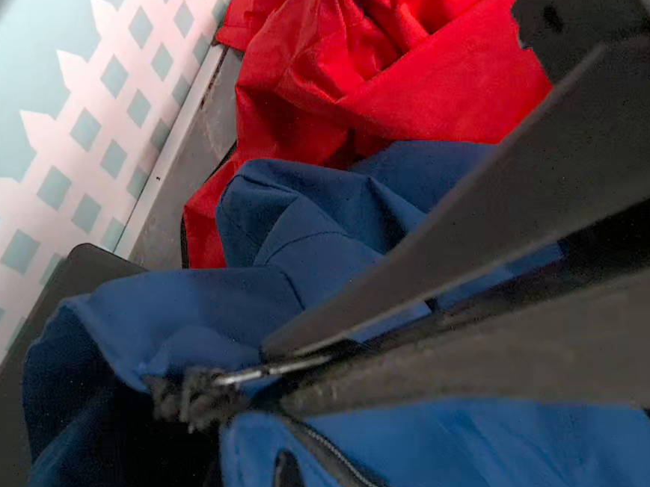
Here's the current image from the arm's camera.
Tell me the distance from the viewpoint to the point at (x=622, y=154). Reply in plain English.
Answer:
Roughly 7.8 cm from the viewpoint.
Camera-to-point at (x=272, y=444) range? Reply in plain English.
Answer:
The camera is 8.7 cm from the point at (x=272, y=444).
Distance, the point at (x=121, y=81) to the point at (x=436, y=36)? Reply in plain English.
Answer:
It's about 31.3 cm.
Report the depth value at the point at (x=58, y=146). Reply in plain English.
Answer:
Estimated at 41.5 cm.
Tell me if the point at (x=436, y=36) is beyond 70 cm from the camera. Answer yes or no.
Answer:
no
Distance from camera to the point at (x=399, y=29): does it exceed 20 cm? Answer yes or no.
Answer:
yes
